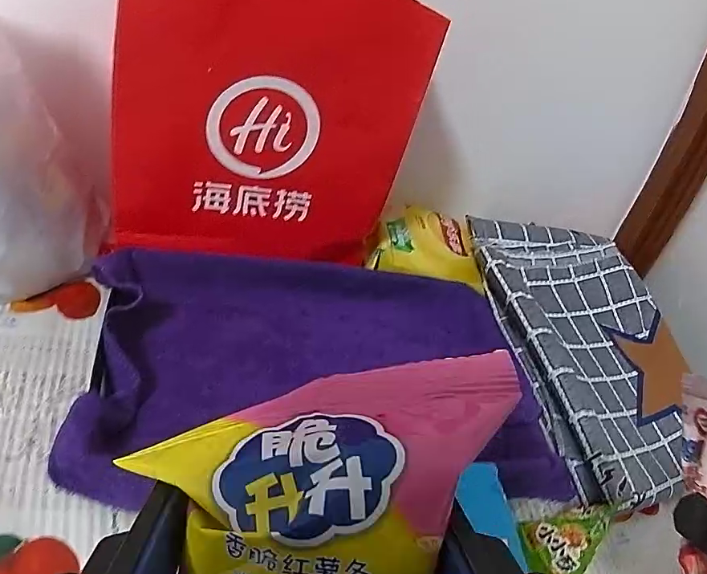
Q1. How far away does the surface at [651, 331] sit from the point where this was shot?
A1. 525mm

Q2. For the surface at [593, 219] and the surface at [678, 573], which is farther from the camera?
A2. the surface at [593, 219]

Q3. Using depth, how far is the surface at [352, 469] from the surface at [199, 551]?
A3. 34mm

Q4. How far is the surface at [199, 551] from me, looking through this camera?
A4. 80mm

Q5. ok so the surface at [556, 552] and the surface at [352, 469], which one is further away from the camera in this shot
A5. the surface at [556, 552]

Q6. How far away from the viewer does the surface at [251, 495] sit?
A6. 84mm

